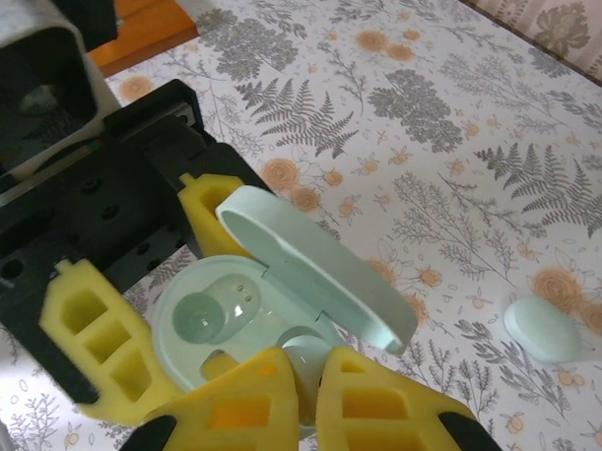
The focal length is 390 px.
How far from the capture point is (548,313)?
323 mm

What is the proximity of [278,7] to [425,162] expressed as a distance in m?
0.311

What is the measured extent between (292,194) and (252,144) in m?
0.078

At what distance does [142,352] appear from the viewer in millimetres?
106

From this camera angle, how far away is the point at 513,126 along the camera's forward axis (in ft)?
1.451

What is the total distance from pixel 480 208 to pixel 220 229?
344 mm

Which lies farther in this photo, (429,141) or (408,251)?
(429,141)

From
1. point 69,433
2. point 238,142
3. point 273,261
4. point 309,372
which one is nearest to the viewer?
point 309,372

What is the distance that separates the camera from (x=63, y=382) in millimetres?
100

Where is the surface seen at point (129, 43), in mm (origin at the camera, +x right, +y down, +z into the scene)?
(-214, -227, 475)

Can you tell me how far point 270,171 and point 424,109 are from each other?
0.652 feet

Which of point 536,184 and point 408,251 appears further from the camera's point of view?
point 536,184

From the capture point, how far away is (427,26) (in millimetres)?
518

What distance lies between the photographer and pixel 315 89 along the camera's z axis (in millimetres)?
465

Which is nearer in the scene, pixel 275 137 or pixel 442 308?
pixel 442 308

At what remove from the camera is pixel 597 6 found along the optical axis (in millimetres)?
442

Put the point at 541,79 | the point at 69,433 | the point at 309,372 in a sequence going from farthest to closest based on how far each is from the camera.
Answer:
the point at 541,79, the point at 69,433, the point at 309,372

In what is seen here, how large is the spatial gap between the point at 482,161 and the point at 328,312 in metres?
0.374

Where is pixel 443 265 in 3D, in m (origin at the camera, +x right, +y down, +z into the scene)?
(0.137, 0.038, 0.368)

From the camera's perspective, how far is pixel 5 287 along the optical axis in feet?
0.350

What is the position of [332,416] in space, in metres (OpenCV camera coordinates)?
(0.005, 0.031, 0.063)

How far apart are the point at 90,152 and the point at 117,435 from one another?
0.270 meters

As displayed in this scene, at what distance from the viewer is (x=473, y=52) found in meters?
0.495
